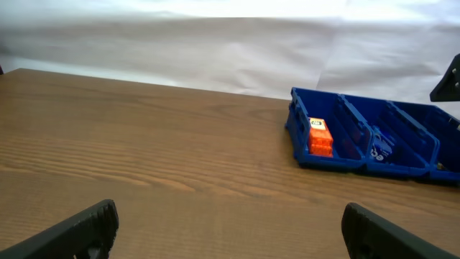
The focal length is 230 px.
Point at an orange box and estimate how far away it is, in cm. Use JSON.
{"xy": [320, 137], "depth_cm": 39.4}
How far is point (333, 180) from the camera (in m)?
0.37
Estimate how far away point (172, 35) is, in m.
0.55
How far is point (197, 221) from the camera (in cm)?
28.3
